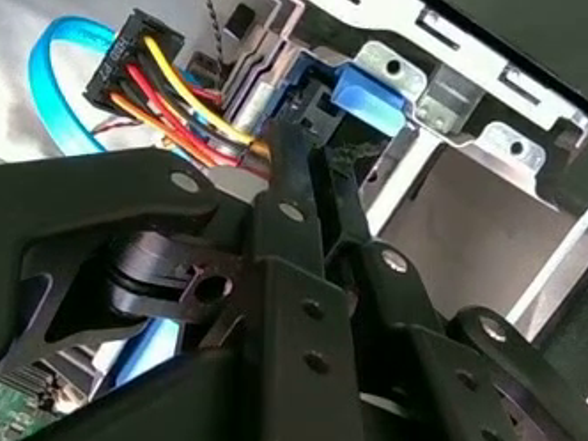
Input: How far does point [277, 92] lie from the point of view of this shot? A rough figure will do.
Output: approximately 17 centimeters
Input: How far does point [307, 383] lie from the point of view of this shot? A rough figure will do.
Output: approximately 8 centimeters
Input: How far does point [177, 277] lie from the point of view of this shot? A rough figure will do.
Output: approximately 11 centimeters
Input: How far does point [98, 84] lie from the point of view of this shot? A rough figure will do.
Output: approximately 16 centimeters
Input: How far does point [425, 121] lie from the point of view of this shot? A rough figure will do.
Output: approximately 17 centimeters
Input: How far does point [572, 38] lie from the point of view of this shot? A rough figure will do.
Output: approximately 15 centimeters
